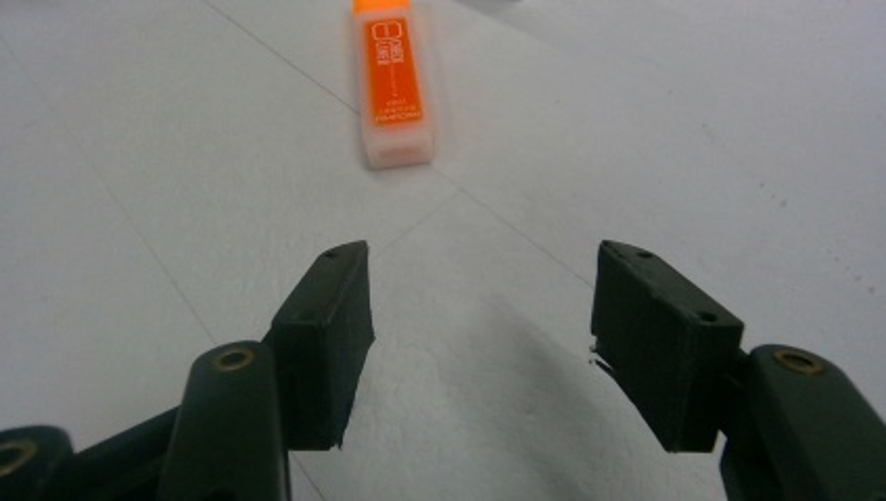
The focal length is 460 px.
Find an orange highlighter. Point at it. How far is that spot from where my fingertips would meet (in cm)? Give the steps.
Where the fingertips would meet: at (478, 276), depth ≈ 11.2 cm
Orange highlighter: at (395, 111), depth ≈ 16.4 cm
Forward = object depth − fingertip depth = 16.4 − 11.2 = 5.2 cm
Right of the fingertips ≈ -2.5 cm
Down from the fingertips ≈ -5.6 cm
Total distance = √(forward² + right² + down²) = √(5.2² + (-2.5)² + (-5.6)²) = 8.0 cm
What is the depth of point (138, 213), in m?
0.164
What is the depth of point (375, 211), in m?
0.159
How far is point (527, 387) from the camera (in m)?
0.123
